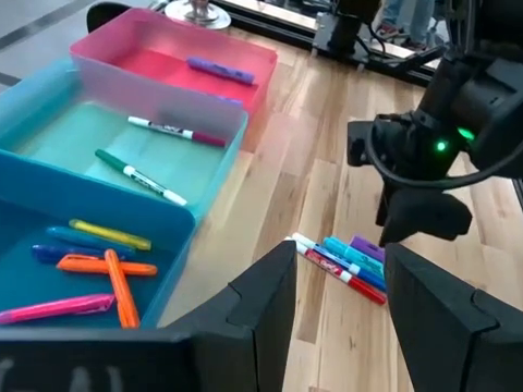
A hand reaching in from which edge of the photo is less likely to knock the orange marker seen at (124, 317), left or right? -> Right
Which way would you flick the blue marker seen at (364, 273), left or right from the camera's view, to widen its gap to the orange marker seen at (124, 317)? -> Right
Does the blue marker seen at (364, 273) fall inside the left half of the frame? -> No
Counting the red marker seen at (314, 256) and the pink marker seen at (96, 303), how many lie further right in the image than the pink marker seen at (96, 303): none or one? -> One
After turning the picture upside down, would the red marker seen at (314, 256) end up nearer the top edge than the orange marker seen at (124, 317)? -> No
